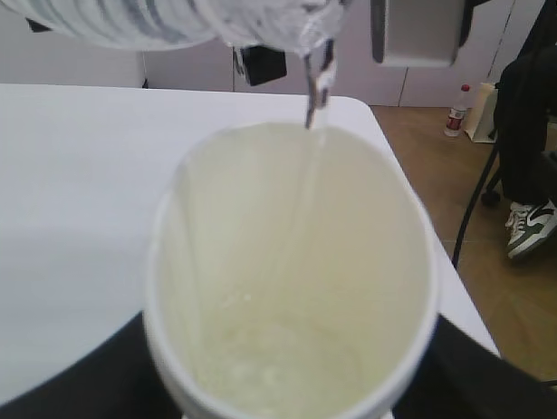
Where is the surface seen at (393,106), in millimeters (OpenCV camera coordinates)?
(601, -538, 2315)

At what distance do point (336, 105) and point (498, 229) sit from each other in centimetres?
127.7

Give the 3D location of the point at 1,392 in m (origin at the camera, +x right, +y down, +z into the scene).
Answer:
(-0.129, 0.085, 0.213)

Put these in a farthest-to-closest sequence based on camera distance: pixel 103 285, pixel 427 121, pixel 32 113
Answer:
pixel 427 121 → pixel 32 113 → pixel 103 285

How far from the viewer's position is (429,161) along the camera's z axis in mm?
1891

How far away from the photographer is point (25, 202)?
325mm

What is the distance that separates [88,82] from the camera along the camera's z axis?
4.181 feet

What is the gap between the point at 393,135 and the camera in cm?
205.4

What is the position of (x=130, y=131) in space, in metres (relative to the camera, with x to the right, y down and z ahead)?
(-0.139, -0.073, 0.420)

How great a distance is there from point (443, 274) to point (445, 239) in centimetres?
128.1

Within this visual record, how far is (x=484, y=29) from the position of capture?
6.921ft

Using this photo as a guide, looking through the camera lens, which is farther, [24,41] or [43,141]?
[24,41]

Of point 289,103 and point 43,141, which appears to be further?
point 289,103

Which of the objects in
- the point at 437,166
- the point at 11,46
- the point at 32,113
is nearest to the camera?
the point at 32,113

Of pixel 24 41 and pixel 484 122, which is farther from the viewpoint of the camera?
pixel 484 122

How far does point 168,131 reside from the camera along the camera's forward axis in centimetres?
42.7

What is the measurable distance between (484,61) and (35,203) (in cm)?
234.8

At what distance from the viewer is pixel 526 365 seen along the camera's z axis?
1.116 m

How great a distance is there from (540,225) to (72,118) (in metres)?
1.433

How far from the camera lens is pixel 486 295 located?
129.7cm

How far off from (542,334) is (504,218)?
513 millimetres

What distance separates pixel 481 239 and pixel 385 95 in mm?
1051

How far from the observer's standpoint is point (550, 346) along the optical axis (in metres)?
1.163
